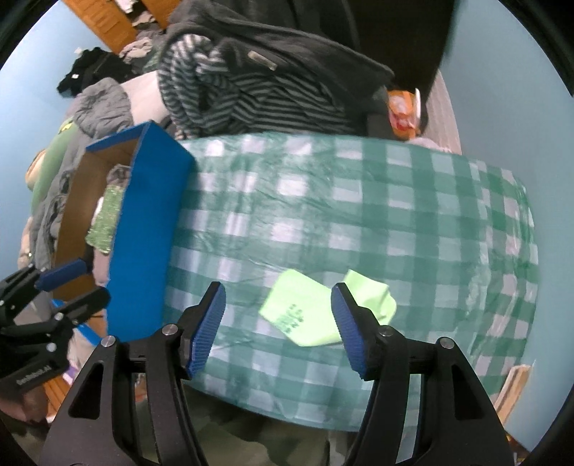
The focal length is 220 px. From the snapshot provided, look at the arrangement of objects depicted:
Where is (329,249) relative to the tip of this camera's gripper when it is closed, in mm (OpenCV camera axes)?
(59, -17, 124)

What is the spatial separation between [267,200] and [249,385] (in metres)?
0.246

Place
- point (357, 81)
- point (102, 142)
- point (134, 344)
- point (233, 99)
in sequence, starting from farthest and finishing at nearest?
point (233, 99) → point (357, 81) → point (102, 142) → point (134, 344)

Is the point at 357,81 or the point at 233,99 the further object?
the point at 233,99

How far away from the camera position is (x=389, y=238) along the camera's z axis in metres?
0.238

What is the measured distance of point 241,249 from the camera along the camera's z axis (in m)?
0.279

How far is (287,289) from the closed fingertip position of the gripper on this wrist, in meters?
0.128

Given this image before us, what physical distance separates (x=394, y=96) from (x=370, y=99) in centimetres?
46.7

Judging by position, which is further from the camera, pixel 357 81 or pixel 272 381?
pixel 357 81

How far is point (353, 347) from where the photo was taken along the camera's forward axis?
0.256 ft

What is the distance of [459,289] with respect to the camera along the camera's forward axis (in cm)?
19.9

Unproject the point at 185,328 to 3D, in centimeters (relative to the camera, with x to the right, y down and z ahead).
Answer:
(-3.7, 3.9, 7.8)

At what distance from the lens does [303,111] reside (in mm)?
453

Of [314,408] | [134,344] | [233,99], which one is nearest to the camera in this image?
[134,344]

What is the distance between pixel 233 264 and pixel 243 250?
0.022 metres

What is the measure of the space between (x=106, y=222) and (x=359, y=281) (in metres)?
0.363

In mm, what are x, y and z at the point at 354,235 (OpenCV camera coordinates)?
(90, 4, 250)

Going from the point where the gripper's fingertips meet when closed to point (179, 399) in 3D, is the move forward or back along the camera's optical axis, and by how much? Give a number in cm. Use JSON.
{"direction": "back", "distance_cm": 8.4}

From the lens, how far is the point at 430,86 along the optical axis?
2.198 feet

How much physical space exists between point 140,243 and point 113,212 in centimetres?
9.2

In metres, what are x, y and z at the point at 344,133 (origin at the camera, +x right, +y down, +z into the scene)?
(0.161, -0.238, 0.478)

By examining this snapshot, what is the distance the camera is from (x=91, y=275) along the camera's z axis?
1.088 feet

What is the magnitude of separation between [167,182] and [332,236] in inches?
9.30

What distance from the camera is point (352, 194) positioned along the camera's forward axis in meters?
0.261

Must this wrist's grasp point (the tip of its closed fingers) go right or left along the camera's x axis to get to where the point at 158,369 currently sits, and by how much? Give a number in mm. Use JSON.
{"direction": "left", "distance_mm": 40}

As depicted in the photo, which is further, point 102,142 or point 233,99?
point 233,99

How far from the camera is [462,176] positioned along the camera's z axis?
8.84 inches
